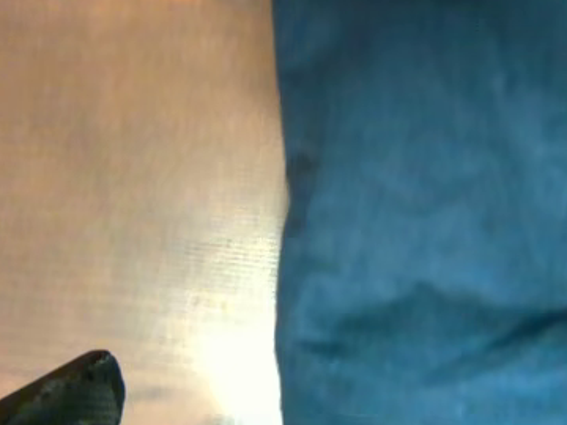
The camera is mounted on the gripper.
dist point [511, 21] to point [120, 260]?
(A) 11.2 cm (B) 20.4 cm (C) 6.1 cm (D) 37.3 cm
Answer: B
Under 60 cm from the camera, point [233, 389]?
(A) Yes (B) No
Answer: A
Less than 50 cm from the camera: is that where point [19, 280] is?
(A) Yes (B) No
Answer: A
How far back from point [511, 21] is point [120, 260] along the optical axis?
(A) 1.3 cm (B) 4.5 cm (C) 2.4 cm
Answer: B
Range to point [237, 153]?
(A) 13.5 cm (B) 23.4 cm
Answer: B
What depth does the camera see point [3, 164] at?
(A) 24.4 cm (B) 14.0 cm
Answer: A
